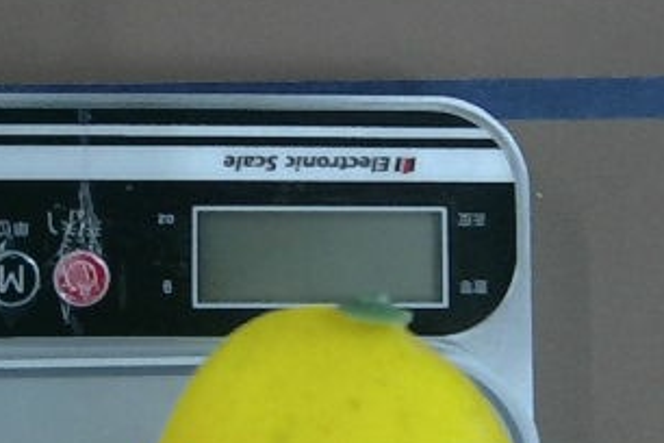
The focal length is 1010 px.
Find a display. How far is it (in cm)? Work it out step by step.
Position in the image: (320, 257)
Edge pixels: (194, 257), (445, 257)
Span in the image = 445 - 194 = 251 px
Real span ≈ 5.3 cm
Distance = focal length × real span / span in the image = 1010 × 5.3 / 251 = 21.3 cm
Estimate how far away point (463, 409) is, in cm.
14.0
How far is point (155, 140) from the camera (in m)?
0.211
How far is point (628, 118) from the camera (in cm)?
23.7
